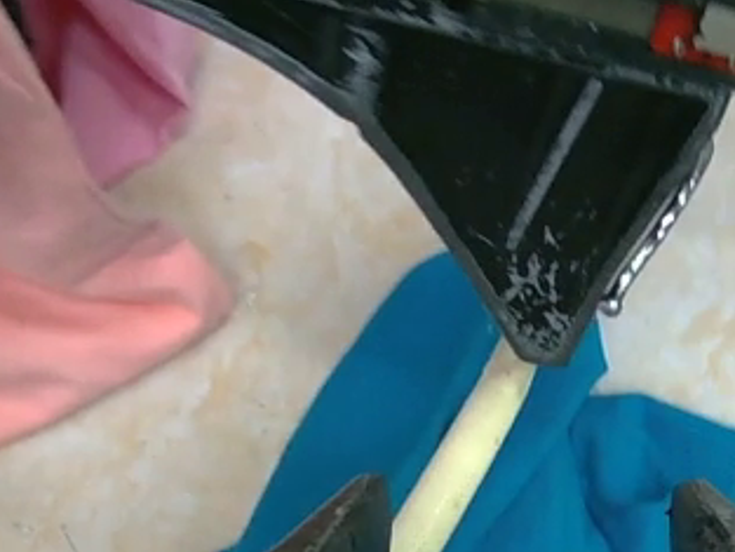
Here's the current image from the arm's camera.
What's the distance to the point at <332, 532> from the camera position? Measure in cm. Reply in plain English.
The depth of the point at <332, 532> is 12 cm.
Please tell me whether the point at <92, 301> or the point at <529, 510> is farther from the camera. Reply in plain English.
Of the point at <92, 301> and the point at <529, 510>, the more remote from the camera is the point at <92, 301>.
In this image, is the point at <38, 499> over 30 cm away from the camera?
Yes.
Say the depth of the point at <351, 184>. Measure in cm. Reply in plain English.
In camera coordinates, the point at <351, 184> has a depth of 52 cm.
